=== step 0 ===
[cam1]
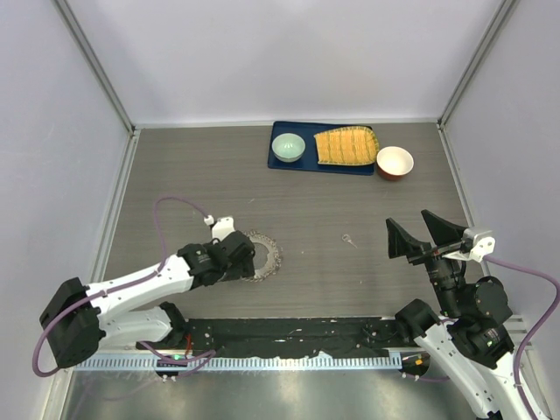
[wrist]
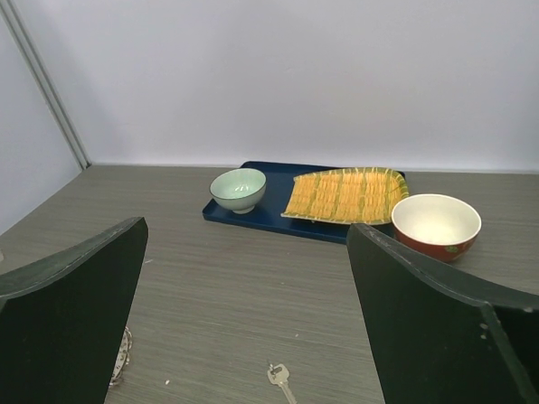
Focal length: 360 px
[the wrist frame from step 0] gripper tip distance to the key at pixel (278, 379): 0.34 meters
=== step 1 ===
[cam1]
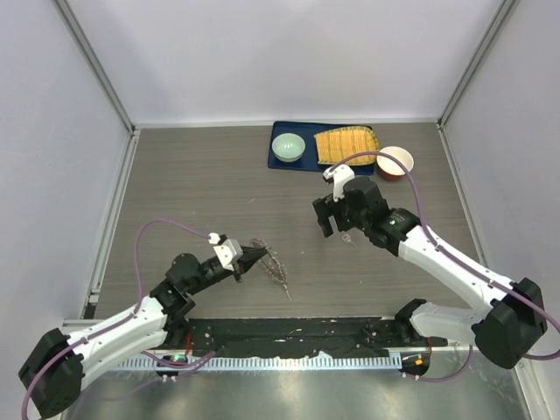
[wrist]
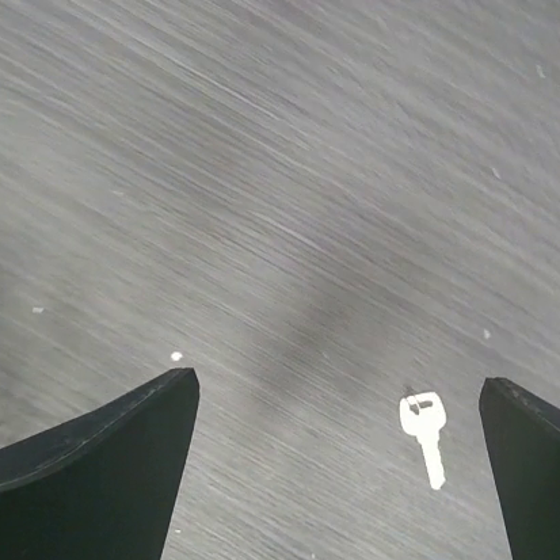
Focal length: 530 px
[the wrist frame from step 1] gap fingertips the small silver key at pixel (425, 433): 0.16 meters
